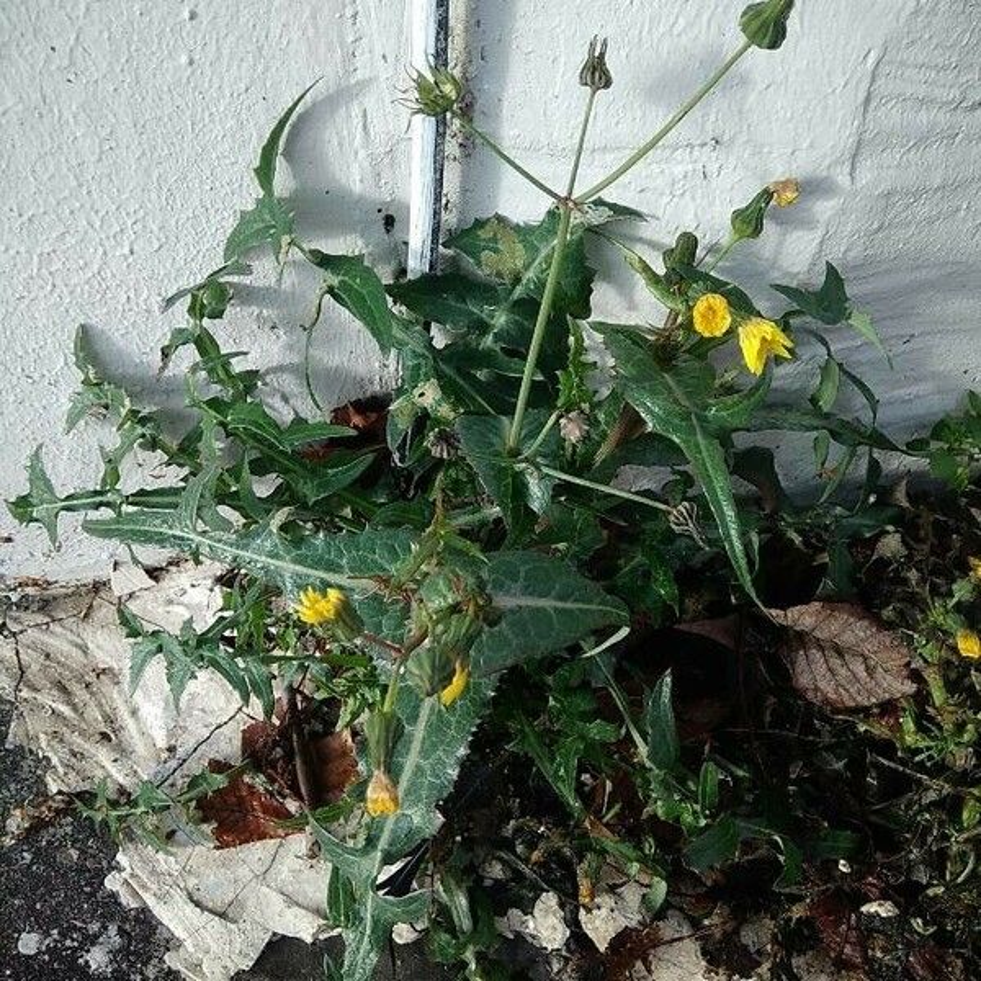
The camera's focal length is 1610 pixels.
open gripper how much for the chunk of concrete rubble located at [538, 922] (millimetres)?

21 millimetres

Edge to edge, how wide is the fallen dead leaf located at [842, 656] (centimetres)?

3.8 centimetres

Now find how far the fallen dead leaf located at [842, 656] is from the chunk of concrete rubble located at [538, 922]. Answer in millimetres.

162 millimetres

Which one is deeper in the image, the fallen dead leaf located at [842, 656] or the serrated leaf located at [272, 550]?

The fallen dead leaf

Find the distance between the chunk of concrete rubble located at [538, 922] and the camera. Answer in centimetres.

63.9 centimetres

